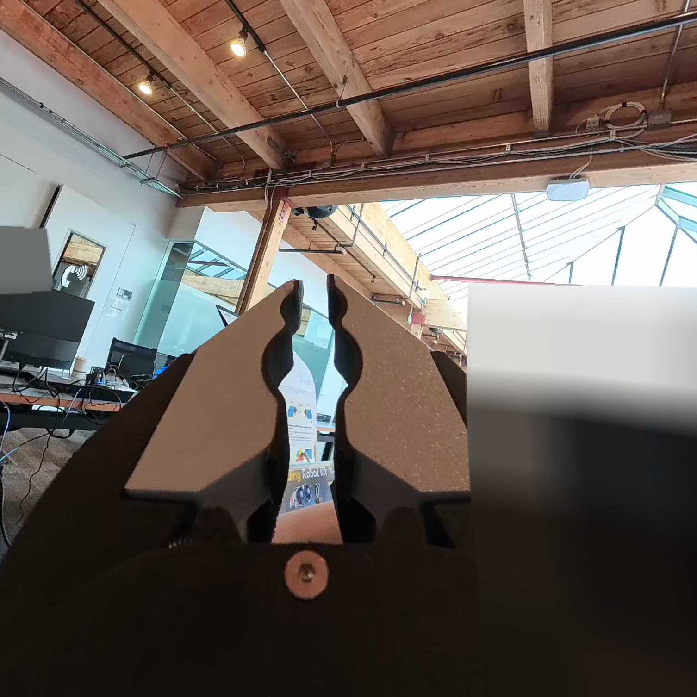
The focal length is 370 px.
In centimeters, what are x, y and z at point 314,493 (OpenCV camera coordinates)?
(-7.7, 28.9, 78.5)

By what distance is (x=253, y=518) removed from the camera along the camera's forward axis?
0.688 ft

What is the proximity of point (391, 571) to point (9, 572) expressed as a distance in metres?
0.055

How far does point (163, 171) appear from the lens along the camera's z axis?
4527 millimetres

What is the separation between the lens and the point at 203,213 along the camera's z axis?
454.8 centimetres

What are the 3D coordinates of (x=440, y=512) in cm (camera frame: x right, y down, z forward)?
(1.4, 2.6, 6.6)

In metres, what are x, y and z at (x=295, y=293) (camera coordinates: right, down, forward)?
(-0.018, -0.019, 0.120)

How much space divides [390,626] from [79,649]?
0.037 m

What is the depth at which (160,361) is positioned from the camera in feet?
14.422

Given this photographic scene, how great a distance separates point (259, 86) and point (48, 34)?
190.1 centimetres

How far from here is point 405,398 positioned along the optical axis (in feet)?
0.278

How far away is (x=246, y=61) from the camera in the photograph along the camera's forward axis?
9.237 ft

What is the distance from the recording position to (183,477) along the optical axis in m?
0.067

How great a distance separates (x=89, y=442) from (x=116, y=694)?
0.043 metres

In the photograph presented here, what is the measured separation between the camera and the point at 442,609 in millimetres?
51

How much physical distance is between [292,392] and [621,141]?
279.9 cm

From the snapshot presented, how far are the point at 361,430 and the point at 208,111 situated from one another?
4505mm

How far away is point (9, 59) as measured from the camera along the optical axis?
10.031ft
